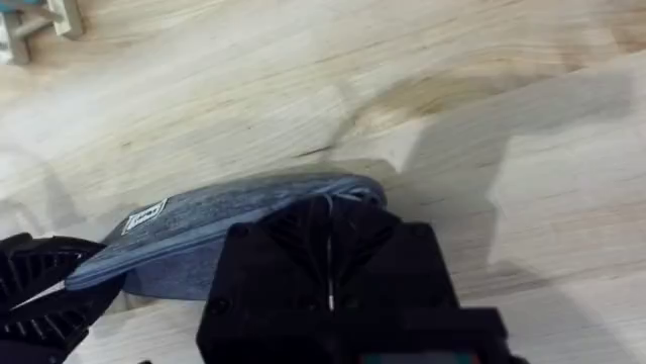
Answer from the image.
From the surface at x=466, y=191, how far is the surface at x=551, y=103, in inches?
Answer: ~3.2 in.
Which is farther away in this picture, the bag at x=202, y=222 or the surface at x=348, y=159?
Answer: The surface at x=348, y=159.
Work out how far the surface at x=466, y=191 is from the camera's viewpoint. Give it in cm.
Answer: ~26.4 cm.
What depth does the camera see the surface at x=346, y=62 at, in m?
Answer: ~0.281 m.
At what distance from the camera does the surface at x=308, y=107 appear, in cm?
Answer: ~29.0 cm.
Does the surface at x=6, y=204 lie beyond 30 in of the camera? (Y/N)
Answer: N.
